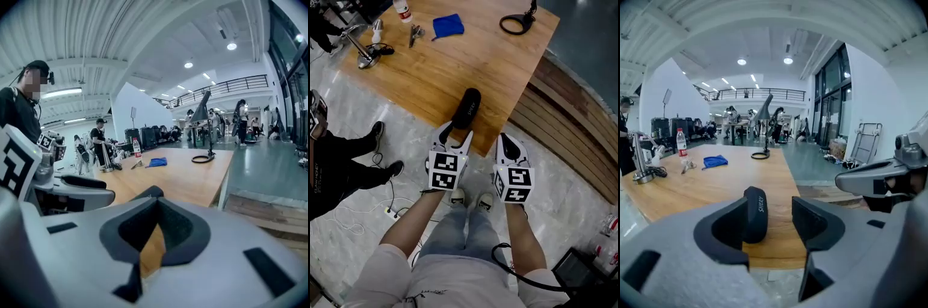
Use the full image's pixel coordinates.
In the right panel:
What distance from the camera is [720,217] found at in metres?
0.052

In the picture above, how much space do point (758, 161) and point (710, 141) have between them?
13.140 ft

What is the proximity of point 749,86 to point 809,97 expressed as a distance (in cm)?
386.0

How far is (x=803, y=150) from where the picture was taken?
3.327 m

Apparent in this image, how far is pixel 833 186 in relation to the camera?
132.2 centimetres

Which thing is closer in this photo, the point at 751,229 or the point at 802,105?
the point at 751,229

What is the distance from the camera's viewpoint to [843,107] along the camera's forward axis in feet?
9.019

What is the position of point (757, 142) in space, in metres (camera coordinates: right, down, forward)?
(-0.708, -0.475, 3.903)

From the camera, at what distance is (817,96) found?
4.563 m

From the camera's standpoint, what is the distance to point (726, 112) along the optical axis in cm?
332.1

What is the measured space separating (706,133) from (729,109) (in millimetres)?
1834

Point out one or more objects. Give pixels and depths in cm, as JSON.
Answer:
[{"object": "case", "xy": [755, 213], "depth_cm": 17.7}]

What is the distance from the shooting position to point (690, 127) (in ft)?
9.859

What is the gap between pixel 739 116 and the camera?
134.02 inches

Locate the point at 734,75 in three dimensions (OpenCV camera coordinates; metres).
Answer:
(-2.415, -5.002, 4.463)

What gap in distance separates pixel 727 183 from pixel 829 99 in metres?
4.942

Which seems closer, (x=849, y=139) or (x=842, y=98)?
(x=849, y=139)

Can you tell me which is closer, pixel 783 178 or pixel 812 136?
pixel 783 178
